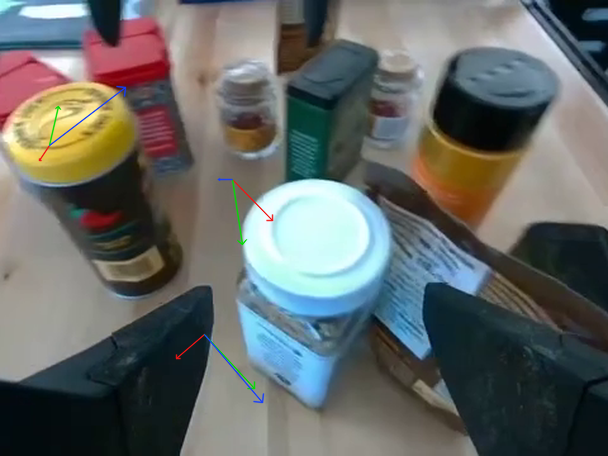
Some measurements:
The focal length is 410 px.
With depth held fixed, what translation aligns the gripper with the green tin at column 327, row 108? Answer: right by 0.6 inches / up by 1.7 inches
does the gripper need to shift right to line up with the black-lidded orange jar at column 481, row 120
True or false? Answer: true
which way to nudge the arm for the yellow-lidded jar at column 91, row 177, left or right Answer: left
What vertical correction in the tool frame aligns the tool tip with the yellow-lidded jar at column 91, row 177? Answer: up by 0.8 inches
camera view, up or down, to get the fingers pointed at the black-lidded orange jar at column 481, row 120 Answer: up
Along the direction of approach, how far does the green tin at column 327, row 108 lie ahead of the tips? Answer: about 4.8 inches
